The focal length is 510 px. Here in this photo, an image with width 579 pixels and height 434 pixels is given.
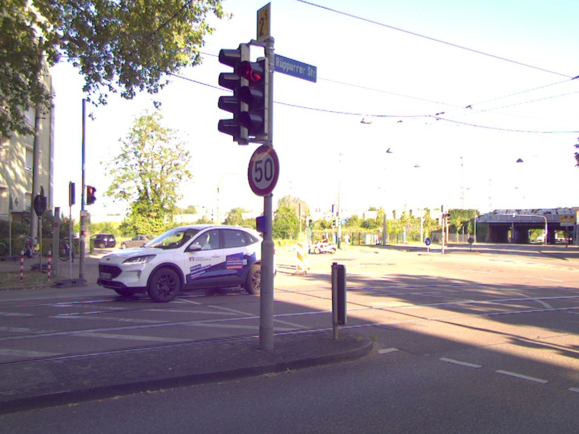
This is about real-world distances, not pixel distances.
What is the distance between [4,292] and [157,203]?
48.8 meters

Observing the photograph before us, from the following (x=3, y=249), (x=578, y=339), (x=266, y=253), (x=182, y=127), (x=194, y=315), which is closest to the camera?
(x=578, y=339)

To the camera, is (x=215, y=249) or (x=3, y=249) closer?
(x=215, y=249)

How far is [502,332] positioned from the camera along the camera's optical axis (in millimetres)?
7807

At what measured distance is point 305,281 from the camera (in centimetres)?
1504

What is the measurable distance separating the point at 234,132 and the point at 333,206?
41909mm

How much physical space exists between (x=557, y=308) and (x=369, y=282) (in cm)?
528

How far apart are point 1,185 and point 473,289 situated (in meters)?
26.6

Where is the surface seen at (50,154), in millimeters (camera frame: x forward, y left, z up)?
(36945, 17864, 4513)

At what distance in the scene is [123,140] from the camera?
5727 centimetres

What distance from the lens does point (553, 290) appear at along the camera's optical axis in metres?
14.2

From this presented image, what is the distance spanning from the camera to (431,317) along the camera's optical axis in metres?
9.04

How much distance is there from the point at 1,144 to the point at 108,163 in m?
31.0

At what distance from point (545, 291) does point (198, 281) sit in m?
8.95

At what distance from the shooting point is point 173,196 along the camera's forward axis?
193 ft

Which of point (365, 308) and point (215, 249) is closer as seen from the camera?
point (365, 308)

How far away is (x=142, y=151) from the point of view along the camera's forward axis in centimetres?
5963

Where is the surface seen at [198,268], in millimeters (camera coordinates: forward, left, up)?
(11346, 2042, -1099)

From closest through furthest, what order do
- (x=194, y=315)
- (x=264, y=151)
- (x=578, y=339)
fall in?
(x=264, y=151)
(x=578, y=339)
(x=194, y=315)

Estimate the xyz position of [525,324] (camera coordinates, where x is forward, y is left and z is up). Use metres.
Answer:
(8.61, -3.74, -1.66)

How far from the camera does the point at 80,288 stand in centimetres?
1264

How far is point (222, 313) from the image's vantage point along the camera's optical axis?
29.3 ft

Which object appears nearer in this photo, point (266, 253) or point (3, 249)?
point (266, 253)
